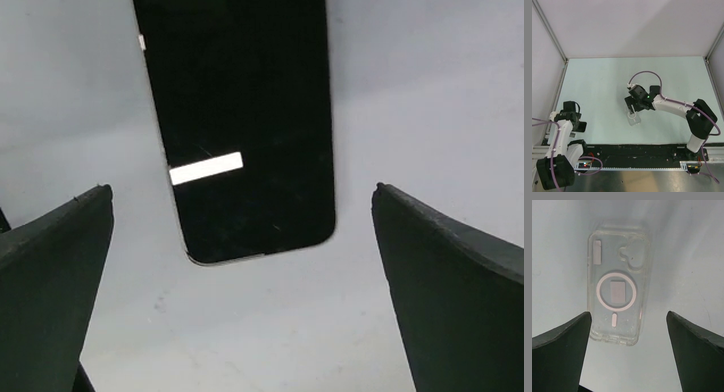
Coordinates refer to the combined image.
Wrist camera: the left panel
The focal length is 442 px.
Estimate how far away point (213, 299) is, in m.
0.208
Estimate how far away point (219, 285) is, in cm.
20.6
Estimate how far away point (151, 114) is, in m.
0.175
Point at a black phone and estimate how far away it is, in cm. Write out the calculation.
Position in the image: (234, 75)
Edge pixels: (151, 88), (328, 67)
Size in pixels = √((328 - 151)² + (88 - 67)²) = 178 px
Physical size ≈ 7.1 cm
Depth = focal length · physical size / size in pixels = 442 · 7.1 / 178 = 17.6 cm
